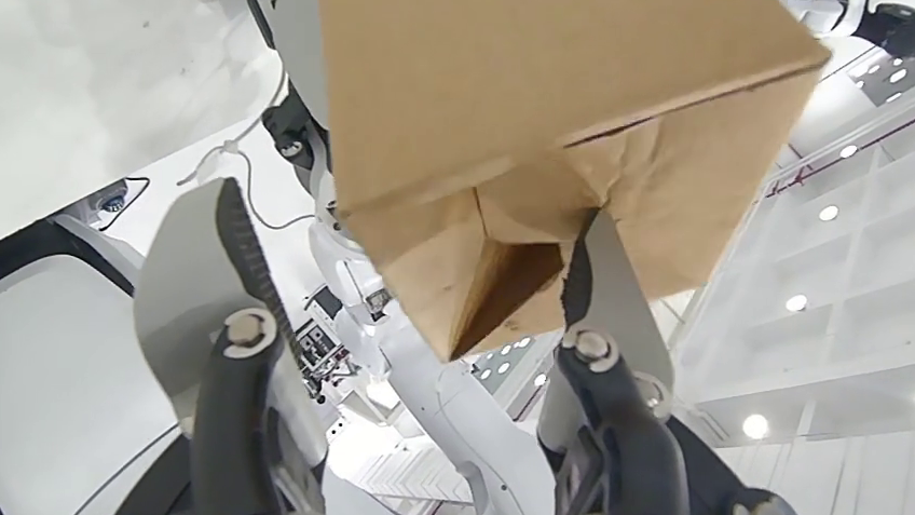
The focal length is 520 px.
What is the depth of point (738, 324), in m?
7.00
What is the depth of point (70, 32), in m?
0.24
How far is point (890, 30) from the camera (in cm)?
184.0
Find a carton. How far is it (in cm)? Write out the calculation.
Position in the image: (556, 72)
Opposite edges: (329, 115), (794, 19)
Span in the image = √((794 - 329)² + (115 - 19)²) = 475 px
Physical span ≈ 9.6 cm
Depth = focal length · physical span / span in the image = 520 · 9.6 / 475 = 10.5 cm
